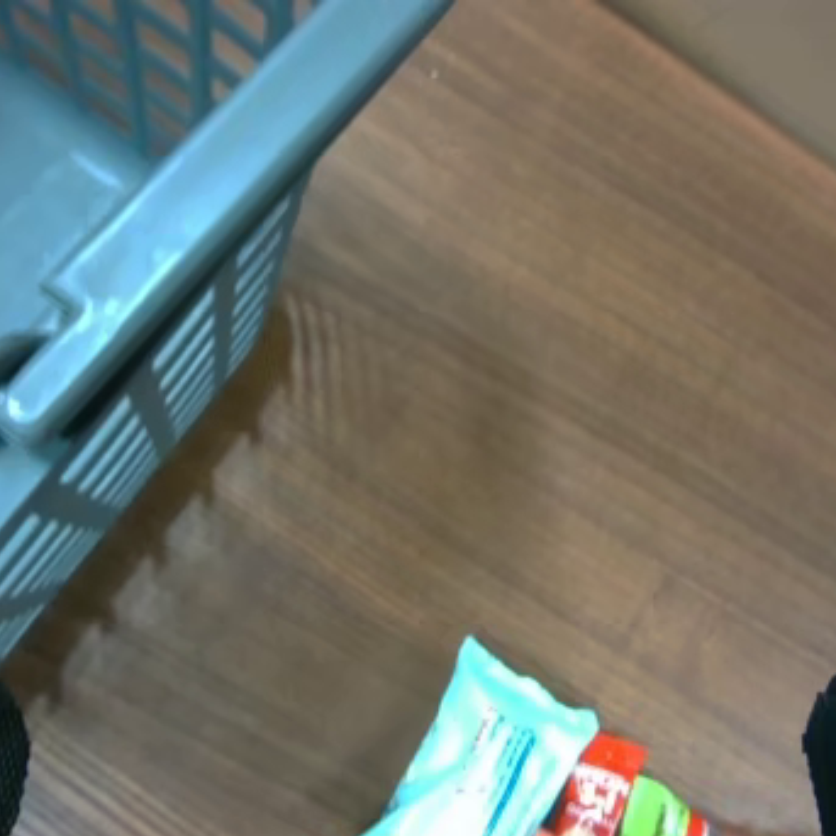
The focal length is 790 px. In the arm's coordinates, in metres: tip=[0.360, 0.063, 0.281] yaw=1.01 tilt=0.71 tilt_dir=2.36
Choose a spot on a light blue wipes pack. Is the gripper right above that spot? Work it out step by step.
Light blue wipes pack: at (508, 739)
Where the gripper would land: (306, 649)
Gap right in the image ≈ 0.092 m
Gap up in the image ≈ -0.040 m
Image right, in the arm's axes = (cos(yaw), sin(yaw)) = (cos(1.01), sin(1.01)) = (0.532, 0.847)
Image up, in the arm's axes = (-sin(yaw), cos(yaw)) = (-0.847, 0.532)
Move = gap right · image right + gap up · image up = 0.092 · (0.532, 0.847) + (-0.040) · (-0.847, 0.532) = (0.083, 0.057) m
Target = tip + move = (0.360, 0.063) + (0.083, 0.057) = (0.443, 0.120) m
Length of the move = √(0.083² + 0.057²) = 0.101 m
Lined up (within 0.02 m)? 0.101 ≥ 0.02, so no
